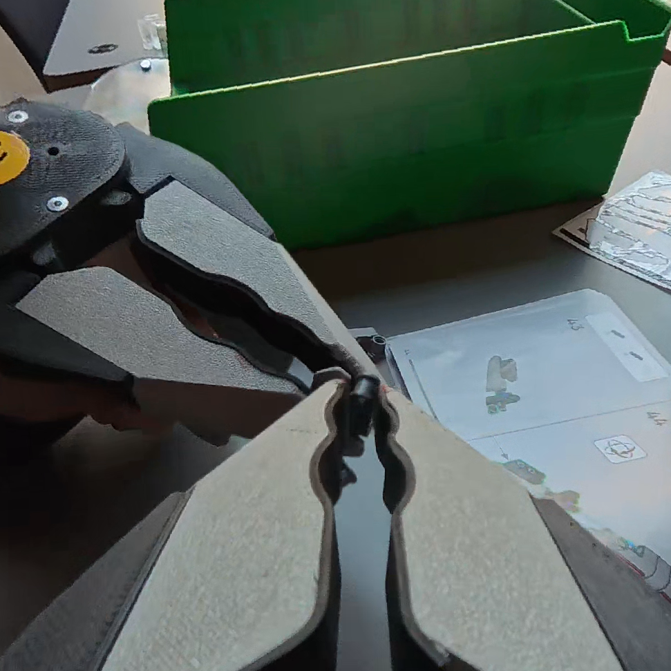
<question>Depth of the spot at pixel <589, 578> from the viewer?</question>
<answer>7.3 cm</answer>
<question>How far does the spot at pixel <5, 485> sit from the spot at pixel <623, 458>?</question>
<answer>27.8 cm</answer>
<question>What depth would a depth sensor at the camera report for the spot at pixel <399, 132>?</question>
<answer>33.5 cm</answer>
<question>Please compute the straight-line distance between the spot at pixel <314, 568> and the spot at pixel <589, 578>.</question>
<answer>4.0 cm</answer>
